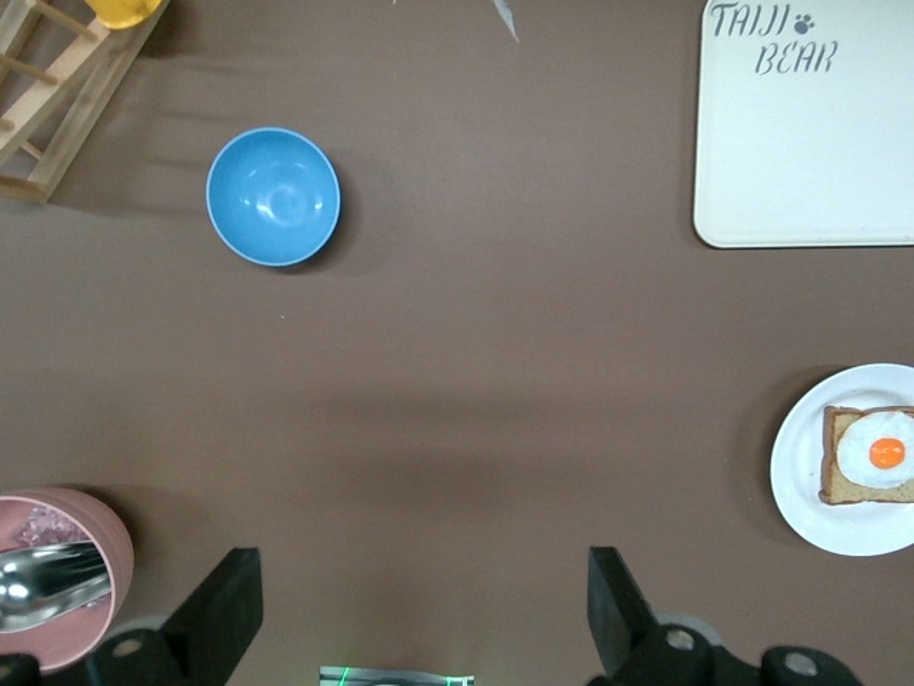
With columns numbered from the left edge, is the column shift that would bring the pink bowl at column 59, row 642 to the centre negative or positive? -> Positive.
To shove the blue bowl at column 272, row 182 toward the middle of the image, which side of it do you press on, right or left? -> Left.
